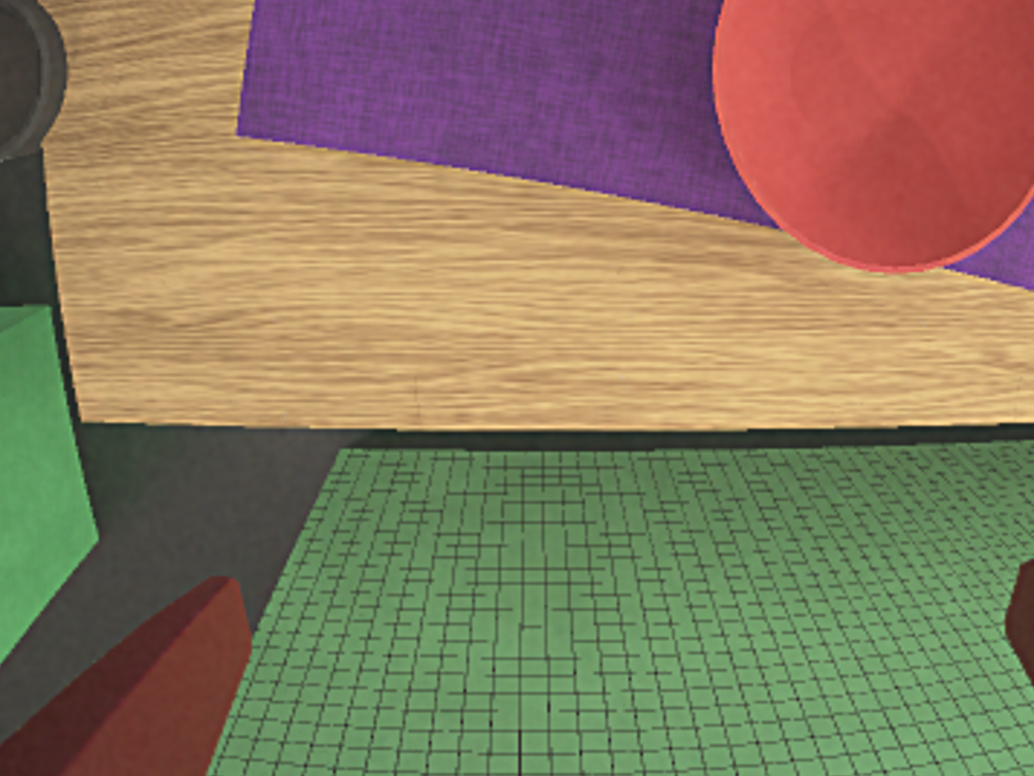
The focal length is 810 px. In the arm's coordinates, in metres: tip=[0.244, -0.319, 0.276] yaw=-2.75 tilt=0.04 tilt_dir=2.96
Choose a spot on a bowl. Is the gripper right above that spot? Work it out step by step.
Bowl: pixel (887, 79)
Where the gripper would land: (564, 221)
Error right in the picture ≈ 0.158 m
Error up in the picture ≈ 0.073 m
Picture right, in the arm's axes = (cos(yaw), sin(yaw)) = (cos(-2.75), sin(-2.75)) = (-0.924, -0.382)
Picture up, in the arm's axes = (-sin(yaw), cos(yaw)) = (0.382, -0.924)
Move = error right × picture right + error up × picture up = 0.158 × (-0.924, -0.382) + 0.073 × (0.382, -0.924) = (-0.118, -0.128) m
Target = tip + move = (0.244, -0.319) + (-0.118, -0.128) = (0.126, -0.447) m
Length of the move = √((-0.118)² + (-0.128)²) = 0.174 m
Lined up (within 0.02 m)? 0.174 ≥ 0.02, so no
